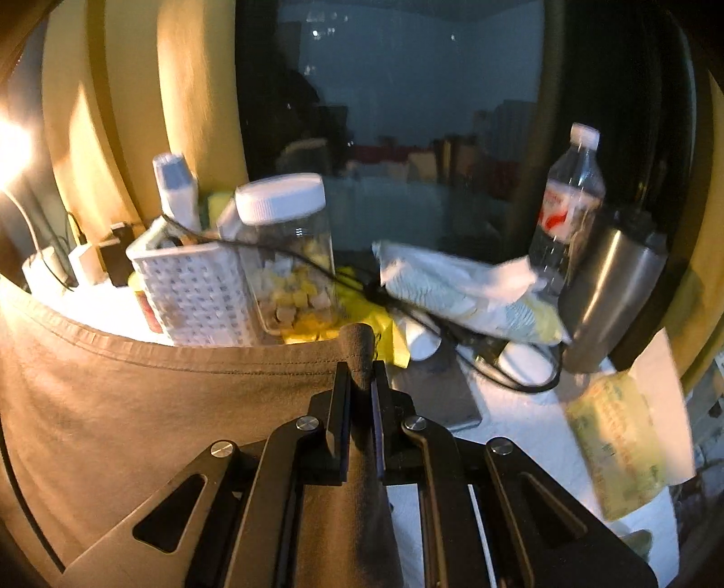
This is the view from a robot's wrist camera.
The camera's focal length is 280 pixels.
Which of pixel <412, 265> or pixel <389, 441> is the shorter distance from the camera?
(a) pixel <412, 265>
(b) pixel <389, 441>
(b) pixel <389, 441>
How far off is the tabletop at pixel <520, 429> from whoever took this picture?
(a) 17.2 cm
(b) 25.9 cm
(a) 17.2 cm
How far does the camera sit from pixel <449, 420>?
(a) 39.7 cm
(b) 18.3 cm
(b) 18.3 cm
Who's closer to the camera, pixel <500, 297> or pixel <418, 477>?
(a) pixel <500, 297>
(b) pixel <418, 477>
(b) pixel <418, 477>
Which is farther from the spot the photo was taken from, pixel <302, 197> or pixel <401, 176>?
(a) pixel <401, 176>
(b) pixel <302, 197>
(a) pixel <401, 176>
